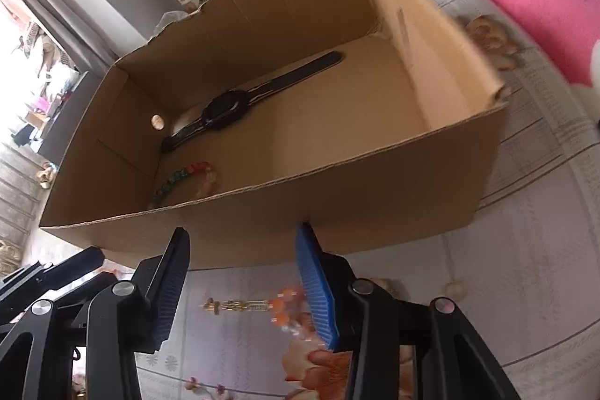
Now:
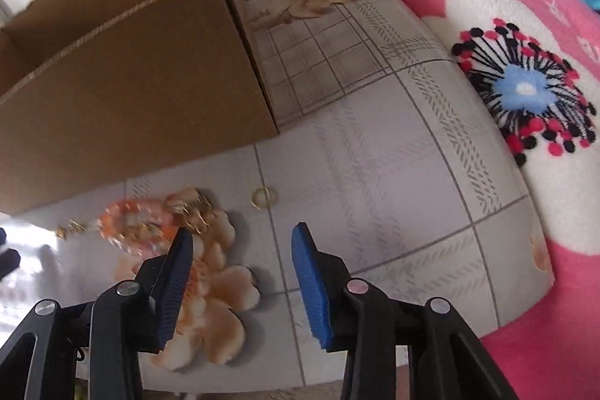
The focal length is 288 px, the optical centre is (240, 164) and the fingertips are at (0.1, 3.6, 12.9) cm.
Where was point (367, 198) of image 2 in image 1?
[540, 292]
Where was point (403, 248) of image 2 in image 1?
[558, 338]
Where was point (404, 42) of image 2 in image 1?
[571, 124]
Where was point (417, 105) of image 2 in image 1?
[584, 198]
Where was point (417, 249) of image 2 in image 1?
[566, 338]
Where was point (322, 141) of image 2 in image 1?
[510, 236]
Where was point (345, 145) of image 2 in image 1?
[527, 241]
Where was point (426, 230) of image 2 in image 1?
[575, 322]
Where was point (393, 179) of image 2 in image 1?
[561, 275]
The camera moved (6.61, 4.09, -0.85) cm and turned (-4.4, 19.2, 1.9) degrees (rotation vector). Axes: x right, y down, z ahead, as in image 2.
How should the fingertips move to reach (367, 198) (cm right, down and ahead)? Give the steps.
Match in image 1: (540, 292)
Lens distortion: too large to triangulate
Depth ~ 14.3 cm
Right of the camera ~ 6.8 cm
Down from the camera ~ 1.8 cm
Offset = (right, down, depth) - fingertips = (6.8, 1.8, 14.3) - (0.1, 3.6, 12.9) = (6.7, -1.8, 1.4) cm
Between the fingers? no
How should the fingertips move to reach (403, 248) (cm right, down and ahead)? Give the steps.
Match in image 1: (558, 338)
Lens distortion: too large to triangulate
Depth ~ 12.4 cm
Right of the camera ~ 8.2 cm
Down from the camera ~ 4.2 cm
Offset = (right, down, depth) - fingertips = (8.2, 4.2, 12.4) - (0.1, 3.6, 12.9) = (8.1, 0.6, -0.5) cm
Between the fingers? no
